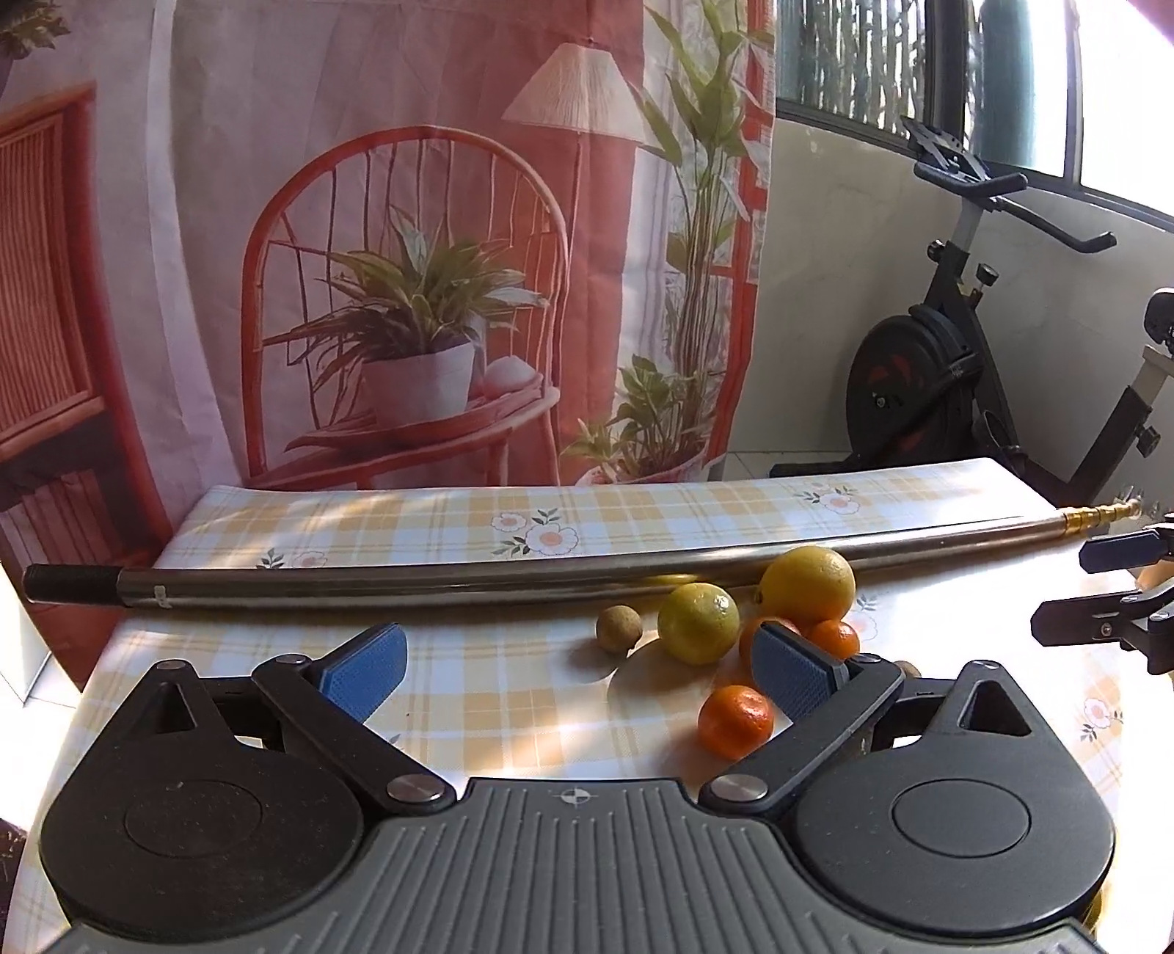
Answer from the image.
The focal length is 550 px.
Prompt: From this view, does the green-yellow fruit @ (x=698, y=614) appear narrower than 20 mm? (yes/no)
Response: no

Prompt: From the green-yellow fruit @ (x=698, y=614) to the small round orange tangerine @ (x=735, y=720): what is the 3D move in camera-relative left/right, up/down and forward/back? Give it in mm.
Response: right by 9 mm; down by 42 mm; back by 52 mm

